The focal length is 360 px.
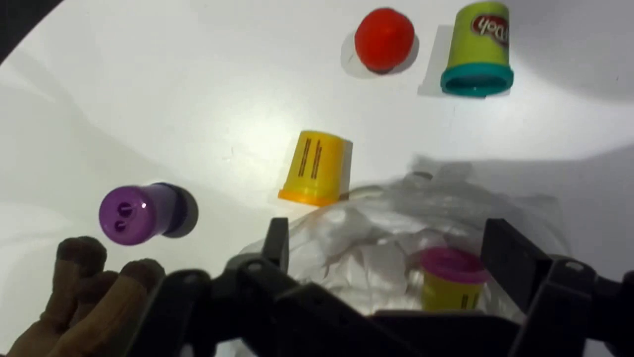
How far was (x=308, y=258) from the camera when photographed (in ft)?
0.841

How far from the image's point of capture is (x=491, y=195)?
0.756ft

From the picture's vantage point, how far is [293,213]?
32.0cm

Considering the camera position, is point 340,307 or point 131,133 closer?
point 340,307

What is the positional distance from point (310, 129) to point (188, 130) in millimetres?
110

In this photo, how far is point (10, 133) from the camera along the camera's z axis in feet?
1.126

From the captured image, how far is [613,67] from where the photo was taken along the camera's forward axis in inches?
11.41

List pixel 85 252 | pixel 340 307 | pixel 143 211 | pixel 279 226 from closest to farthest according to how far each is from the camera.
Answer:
pixel 340 307 → pixel 279 226 → pixel 143 211 → pixel 85 252

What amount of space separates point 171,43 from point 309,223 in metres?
0.208

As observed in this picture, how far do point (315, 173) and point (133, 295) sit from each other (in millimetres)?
182

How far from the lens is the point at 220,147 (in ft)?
1.060

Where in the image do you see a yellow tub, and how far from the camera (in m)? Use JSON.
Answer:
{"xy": [315, 165], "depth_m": 0.273}

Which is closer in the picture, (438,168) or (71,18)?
(438,168)

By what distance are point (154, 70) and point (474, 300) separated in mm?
327

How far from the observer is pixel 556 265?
0.117 m

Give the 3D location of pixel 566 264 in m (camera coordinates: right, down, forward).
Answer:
(0.079, 0.027, 0.116)

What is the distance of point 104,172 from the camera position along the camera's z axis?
0.335 metres

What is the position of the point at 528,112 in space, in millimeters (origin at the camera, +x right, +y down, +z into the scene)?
(172, -56, 298)
